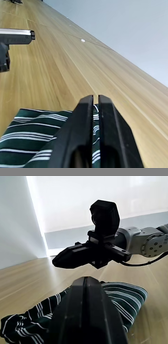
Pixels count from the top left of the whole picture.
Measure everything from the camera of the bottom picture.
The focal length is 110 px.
For the point at [133, 208] versus the point at [15, 312], closer to the camera is the point at [15, 312].
For the point at [125, 200] versus the point at [145, 336], closer to the camera is the point at [145, 336].
For the point at [109, 266] versus the pale wall seen at [2, 221], closer to the camera is the point at [109, 266].
The point at [66, 207] has a depth from the camera of eight hundred fifty-one millimetres.
The camera sees the point at [42, 255] at a depth of nine hundred forty millimetres.
The estimated distance from the pale wall seen at [2, 221] to the point at [66, 207] is four hundred forty-one millimetres.
